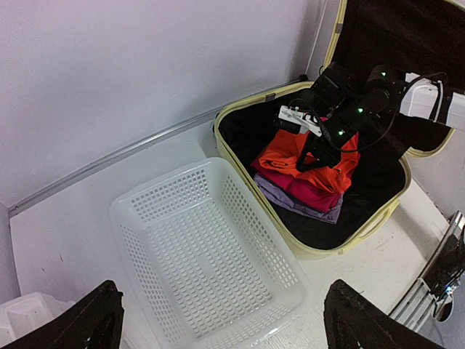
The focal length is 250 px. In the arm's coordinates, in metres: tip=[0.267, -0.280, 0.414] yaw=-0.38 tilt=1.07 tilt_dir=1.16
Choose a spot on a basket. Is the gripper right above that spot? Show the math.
Basket: pixel (219, 281)
Where the gripper would land: (213, 321)
Error right in the image: about 0.010 m
Error up in the image: about 0.083 m
Image right, in the arm's axes = (cos(yaw), sin(yaw)) = (cos(-0.38), sin(-0.38)) = (0.929, -0.371)
Image up, in the arm's axes = (-sin(yaw), cos(yaw)) = (0.371, 0.929)
Move = error right * image right + error up * image up = 0.010 * (0.929, -0.371) + 0.083 * (0.371, 0.929) = (0.040, 0.073) m
Goal = tip + move = (0.267, -0.280) + (0.040, 0.073) = (0.307, -0.207) m
Length of the move = sqrt(0.040^2 + 0.073^2) = 0.083 m
Lined up (within 0.02 m)? 0.083 >= 0.02, so no
